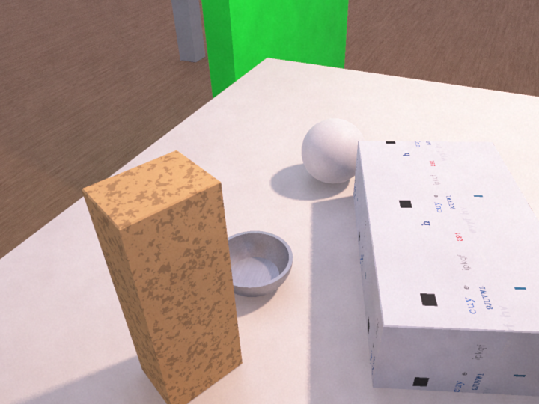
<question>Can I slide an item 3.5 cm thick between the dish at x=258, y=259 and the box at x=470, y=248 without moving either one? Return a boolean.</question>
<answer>True</answer>
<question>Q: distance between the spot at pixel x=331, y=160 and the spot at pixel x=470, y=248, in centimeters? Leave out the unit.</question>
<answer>18.3</answer>
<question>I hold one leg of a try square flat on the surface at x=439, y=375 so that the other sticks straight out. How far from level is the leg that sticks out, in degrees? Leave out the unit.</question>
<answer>0</answer>
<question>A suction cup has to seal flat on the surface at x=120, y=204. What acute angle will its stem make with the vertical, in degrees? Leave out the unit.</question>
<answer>0</answer>
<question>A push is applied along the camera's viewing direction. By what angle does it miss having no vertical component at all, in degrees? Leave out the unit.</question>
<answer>37</answer>
